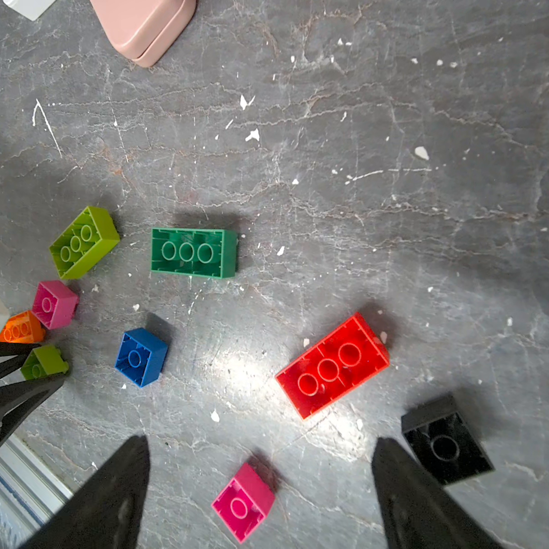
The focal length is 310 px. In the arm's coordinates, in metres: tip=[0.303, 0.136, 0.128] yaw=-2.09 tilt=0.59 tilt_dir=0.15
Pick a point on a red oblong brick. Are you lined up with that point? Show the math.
Red oblong brick: pixel (331, 366)
Spot straight below the gripper: (332, 361)
Gap right in the image ≈ 0.000 m
Gap up in the image ≈ -0.004 m
Image right, in the arm's axes = (cos(yaw), sin(yaw)) = (cos(-2.09), sin(-2.09)) = (-0.496, -0.868)
Image up, in the arm's axes = (-sin(yaw), cos(yaw)) = (0.868, -0.496)
Move = gap right × image right + gap up × image up = 0.000 × (-0.496, -0.868) + (-0.004) × (0.868, -0.496) = (-0.003, 0.002) m
Target = tip + move = (0.303, 0.136) + (-0.003, 0.002) = (0.300, 0.138) m
Length of the move = √((-0.003)² + 0.002²) = 0.004 m
Lined up (within 0.02 m)? 0.004 < 0.02, so yes
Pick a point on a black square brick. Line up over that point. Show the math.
Black square brick: pixel (447, 447)
Spot straight below the gripper: (332, 361)
Gap right in the image ≈ 0.063 m
Gap up in the image ≈ -0.038 m
Image right, in the arm's axes = (cos(yaw), sin(yaw)) = (cos(-2.09), sin(-2.09)) = (-0.496, -0.868)
Image up, in the arm's axes = (-sin(yaw), cos(yaw)) = (0.868, -0.496)
Move = gap right × image right + gap up × image up = 0.063 × (-0.496, -0.868) + (-0.038) × (0.868, -0.496) = (-0.064, -0.036) m
Target = tip + move = (0.303, 0.136) + (-0.064, -0.036) = (0.239, 0.100) m
Length of the move = √((-0.064)² + (-0.036)²) = 0.073 m
Lined up before the move (within 0.02 m)? 0.073 ≥ 0.02, so no
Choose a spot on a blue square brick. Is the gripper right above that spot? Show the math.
Blue square brick: pixel (140, 356)
Spot straight below the gripper: (332, 361)
Gap right in the image ≈ -0.155 m
Gap up in the image ≈ -0.014 m
Image right, in the arm's axes = (cos(yaw), sin(yaw)) = (cos(-2.09), sin(-2.09)) = (-0.496, -0.868)
Image up, in the arm's axes = (-sin(yaw), cos(yaw)) = (0.868, -0.496)
Move = gap right × image right + gap up × image up = -0.155 × (-0.496, -0.868) + (-0.014) × (0.868, -0.496) = (0.065, 0.141) m
Target = tip + move = (0.303, 0.136) + (0.065, 0.141) = (0.368, 0.277) m
Length of the move = √(0.065² + 0.141²) = 0.155 m
Lined up (within 0.02 m)? 0.155 ≥ 0.02, so no
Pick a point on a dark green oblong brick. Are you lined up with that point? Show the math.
Dark green oblong brick: pixel (194, 251)
Spot straight below the gripper: (332, 361)
Gap right in the image ≈ -0.099 m
Gap up in the image ≈ 0.065 m
Image right, in the arm's axes = (cos(yaw), sin(yaw)) = (cos(-2.09), sin(-2.09)) = (-0.496, -0.868)
Image up, in the arm's axes = (-sin(yaw), cos(yaw)) = (0.868, -0.496)
Move = gap right × image right + gap up × image up = -0.099 × (-0.496, -0.868) + 0.065 × (0.868, -0.496) = (0.106, 0.054) m
Target = tip + move = (0.303, 0.136) + (0.106, 0.054) = (0.409, 0.190) m
Length of the move = √(0.106² + 0.054²) = 0.119 m
Lined up (within 0.02 m)? 0.119 ≥ 0.02, so no
